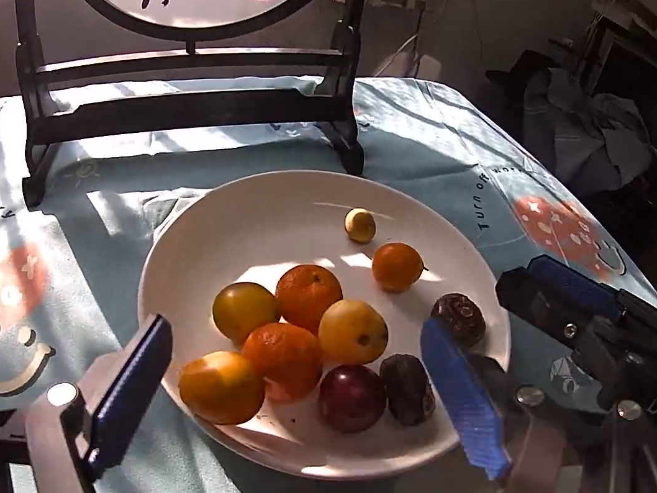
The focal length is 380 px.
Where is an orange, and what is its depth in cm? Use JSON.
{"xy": [396, 266], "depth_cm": 26.6}
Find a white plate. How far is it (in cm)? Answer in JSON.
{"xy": [258, 226], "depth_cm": 31.1}
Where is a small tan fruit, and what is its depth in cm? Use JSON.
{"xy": [358, 223], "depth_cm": 31.0}
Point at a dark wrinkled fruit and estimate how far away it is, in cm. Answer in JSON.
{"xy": [403, 375], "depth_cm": 18.8}
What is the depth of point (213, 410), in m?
0.161
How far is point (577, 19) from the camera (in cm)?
106.7
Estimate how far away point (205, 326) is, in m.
0.239
